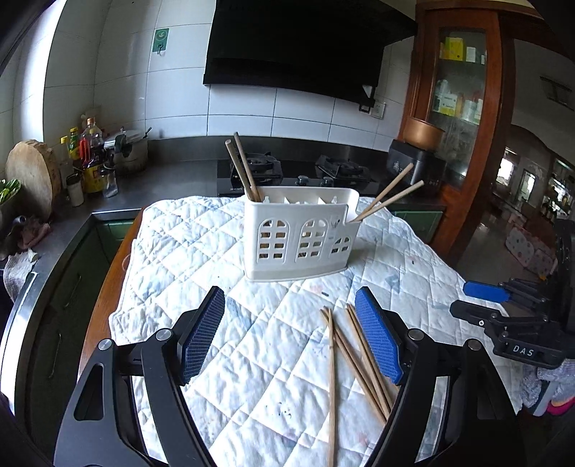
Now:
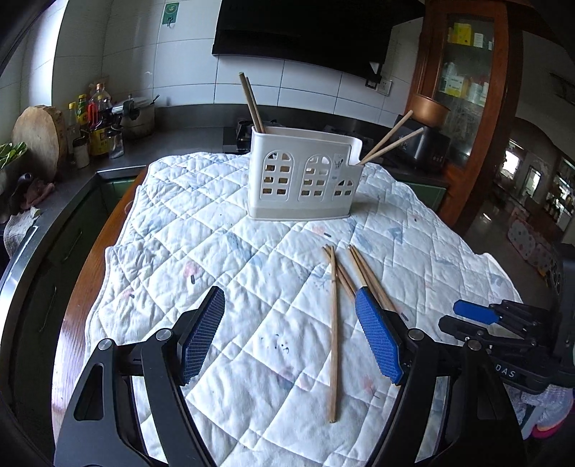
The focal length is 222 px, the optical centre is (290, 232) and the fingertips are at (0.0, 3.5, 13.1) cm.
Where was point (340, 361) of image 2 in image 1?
[337, 421]
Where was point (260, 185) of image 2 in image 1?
[256, 251]
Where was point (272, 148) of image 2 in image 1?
[266, 216]
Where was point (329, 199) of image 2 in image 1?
[325, 257]
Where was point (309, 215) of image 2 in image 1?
[307, 273]
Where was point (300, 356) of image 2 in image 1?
[301, 420]
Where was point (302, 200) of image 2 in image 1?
[298, 261]
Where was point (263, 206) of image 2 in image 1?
[260, 269]
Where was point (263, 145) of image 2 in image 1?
[258, 214]
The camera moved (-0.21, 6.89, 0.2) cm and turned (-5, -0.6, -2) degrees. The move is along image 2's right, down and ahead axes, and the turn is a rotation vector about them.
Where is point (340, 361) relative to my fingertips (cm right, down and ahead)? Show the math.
Match in image 1: (337, 421)
Lens distortion: too large to triangulate
Estimated depth ≈ 19.3 cm
Right of the camera ≈ 5.1 cm
Down from the camera ≈ 13.1 cm
Offset = (right, down, depth) - fingertips = (5.1, 13.1, 19.3) - (0.0, 3.5, 13.1) = (5.1, 9.6, 6.2) cm
Would the fingertips close on that exact spot? no
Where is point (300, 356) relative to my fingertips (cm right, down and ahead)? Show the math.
Match in image 1: (301, 420)
Lens distortion: too large to triangulate
Estimated depth ≈ 19.4 cm
Right of the camera ≈ 1.0 cm
Down from the camera ≈ 12.3 cm
Offset = (right, down, depth) - fingertips = (1.0, 12.3, 19.4) - (0.0, 3.5, 13.1) = (1.0, 8.8, 6.3) cm
Would the fingertips close on that exact spot? no
